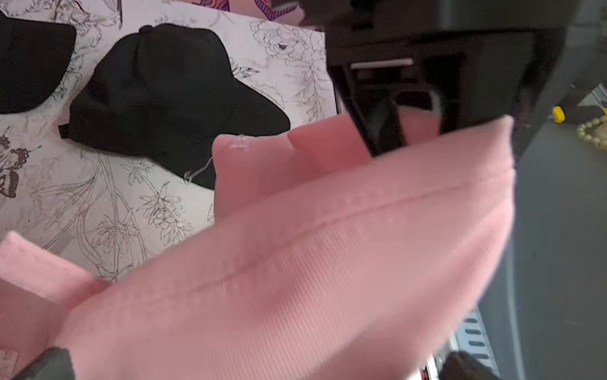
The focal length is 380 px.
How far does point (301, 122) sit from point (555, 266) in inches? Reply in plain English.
It comes to 14.5 inches.
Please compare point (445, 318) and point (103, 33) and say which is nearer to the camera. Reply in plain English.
It's point (445, 318).
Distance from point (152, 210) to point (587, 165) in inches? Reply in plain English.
Estimated: 27.0 inches.
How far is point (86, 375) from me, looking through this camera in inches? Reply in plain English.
Its depth is about 3.6 inches.
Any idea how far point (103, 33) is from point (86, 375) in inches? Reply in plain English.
About 21.7 inches.
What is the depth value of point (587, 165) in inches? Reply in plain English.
26.7 inches or so.
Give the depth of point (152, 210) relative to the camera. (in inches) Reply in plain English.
The depth is 15.7 inches.
